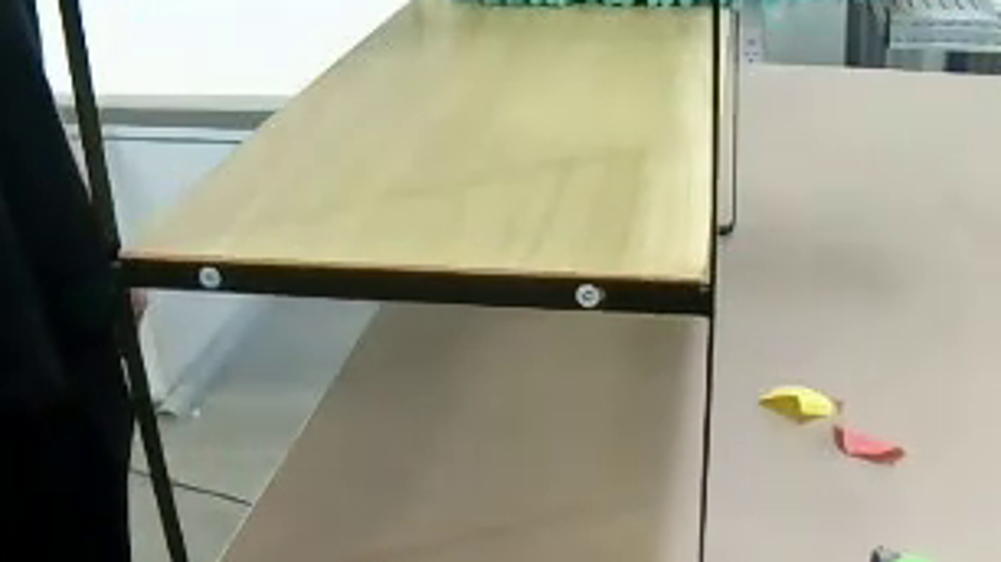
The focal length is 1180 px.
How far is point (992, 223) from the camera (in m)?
0.751
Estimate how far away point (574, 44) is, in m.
0.592
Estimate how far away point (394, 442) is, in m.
0.569
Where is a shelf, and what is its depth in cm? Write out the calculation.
Location: (479, 135)
Edge pixels: (250, 135), (711, 148)
Apparent size = √((711 - 250)² + (148 - 135)²) = 461 px
True size ≈ 18.9 cm
Distance = focal length · true size / apparent size = 1180 · 18.9 / 461 = 48.4 cm
